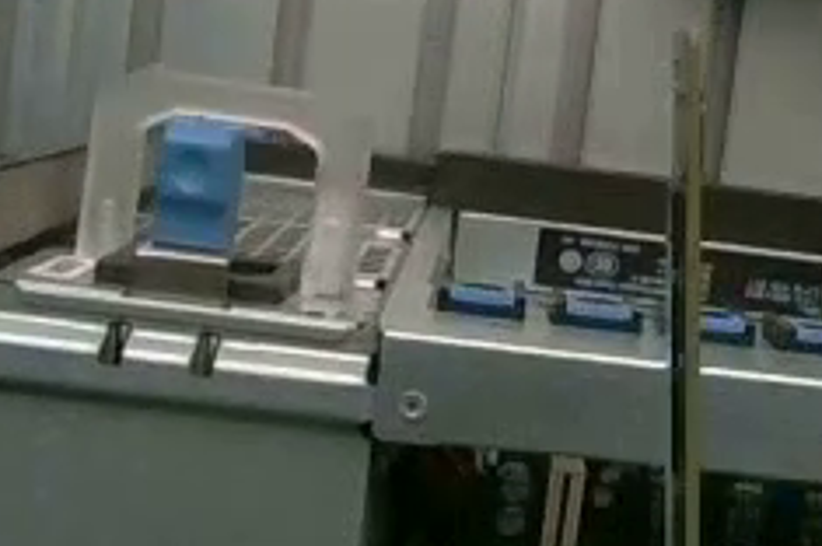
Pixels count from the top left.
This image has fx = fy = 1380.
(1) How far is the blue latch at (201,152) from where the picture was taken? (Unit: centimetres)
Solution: Roughly 21.9 centimetres.
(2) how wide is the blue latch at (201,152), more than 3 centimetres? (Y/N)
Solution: N
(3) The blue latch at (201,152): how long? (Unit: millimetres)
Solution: 22 millimetres end to end.
